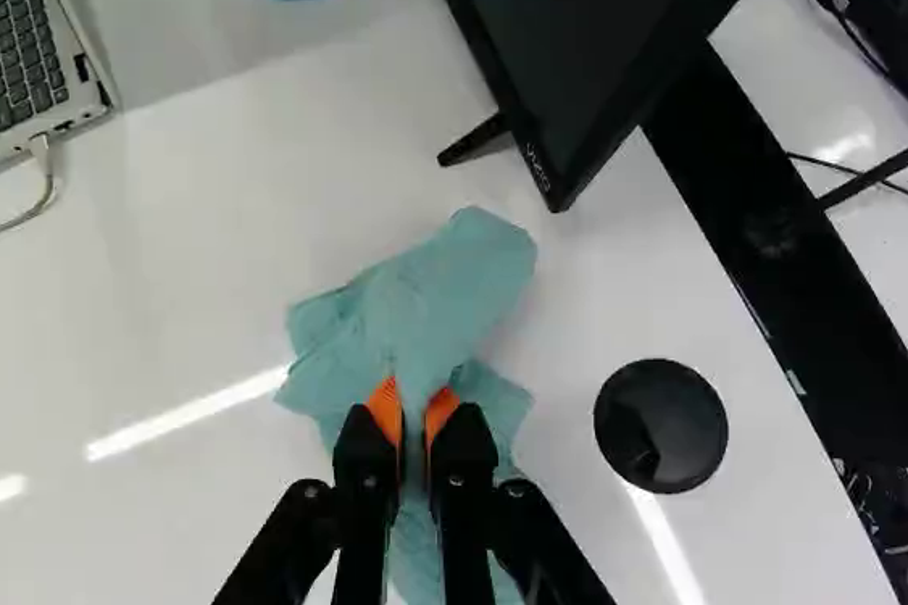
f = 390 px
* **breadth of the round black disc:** 91 millimetres
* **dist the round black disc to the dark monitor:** 233 millimetres
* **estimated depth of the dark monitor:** 152 millimetres
